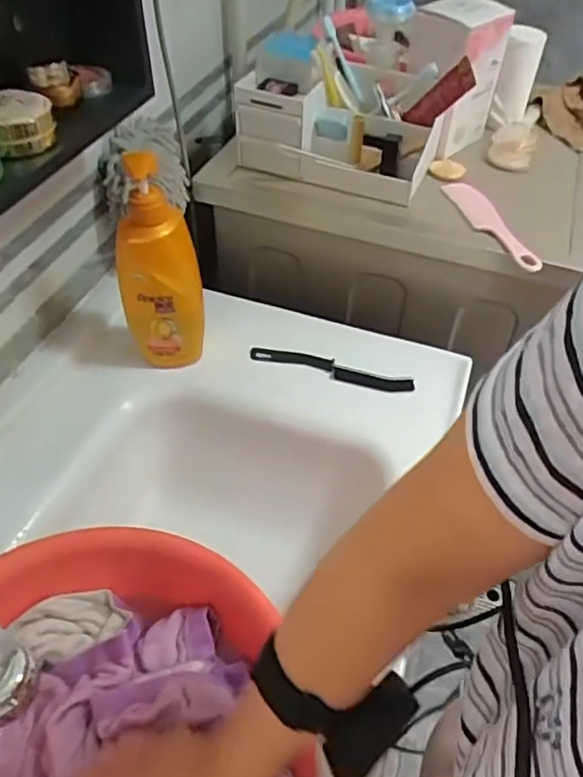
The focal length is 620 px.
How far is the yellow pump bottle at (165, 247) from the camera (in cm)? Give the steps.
Opposite edges: (135, 151), (176, 368)
Physical span across the view ≈ 23.8 cm
Span in pixels = sqrt((176 - 135)^2 + (368 - 151)^2) = 221 px
Depth = focal length * physical span / span in pixels = 620 * 23.8 / 221 = 66.8 cm
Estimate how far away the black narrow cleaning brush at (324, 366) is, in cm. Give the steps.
Opposite edges: (250, 350), (414, 389)
Physical span across the view ≈ 21.1 cm
Span in pixels = sqrt((414 - 250)^2 + (389 - 350)^2) = 169 px
Depth = focal length * physical span / span in pixels = 620 * 21.1 / 169 = 77.4 cm
